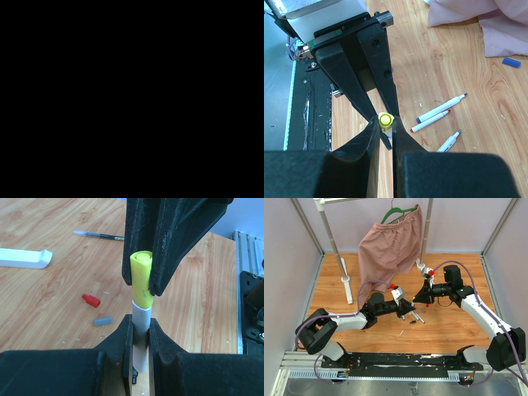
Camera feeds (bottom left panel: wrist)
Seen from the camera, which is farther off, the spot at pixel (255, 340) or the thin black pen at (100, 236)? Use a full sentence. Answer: From the camera's viewpoint, the farther of the spot at pixel (255, 340) and the thin black pen at (100, 236) is the thin black pen at (100, 236).
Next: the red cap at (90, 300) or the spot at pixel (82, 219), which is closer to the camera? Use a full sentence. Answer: Of the red cap at (90, 300) and the spot at pixel (82, 219), the shallower in depth is the red cap at (90, 300).
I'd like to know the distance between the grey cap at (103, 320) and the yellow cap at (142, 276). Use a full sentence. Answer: The Euclidean distance from the grey cap at (103, 320) to the yellow cap at (142, 276) measures 23.0 cm.
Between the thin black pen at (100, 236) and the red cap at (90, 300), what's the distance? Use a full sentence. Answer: In the real scene, the thin black pen at (100, 236) and the red cap at (90, 300) are separated by 19.4 cm, point to point.
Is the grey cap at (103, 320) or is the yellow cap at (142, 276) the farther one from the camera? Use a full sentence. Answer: Of the grey cap at (103, 320) and the yellow cap at (142, 276), the one sitting further away is the grey cap.
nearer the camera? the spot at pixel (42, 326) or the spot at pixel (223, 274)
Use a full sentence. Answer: When the spot at pixel (42, 326) and the spot at pixel (223, 274) are compared by distance to the camera, the closer is the spot at pixel (42, 326).
